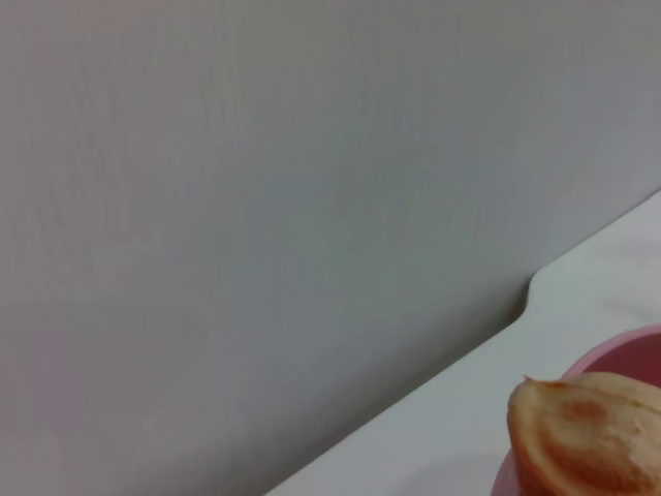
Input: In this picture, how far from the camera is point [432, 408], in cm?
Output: 37.8 cm
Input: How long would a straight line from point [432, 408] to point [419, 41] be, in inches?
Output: 8.4 in
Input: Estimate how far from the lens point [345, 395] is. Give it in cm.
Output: 38.9 cm
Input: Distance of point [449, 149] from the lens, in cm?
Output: 33.2 cm
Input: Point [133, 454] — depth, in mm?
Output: 297 mm
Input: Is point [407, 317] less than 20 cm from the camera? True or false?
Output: False
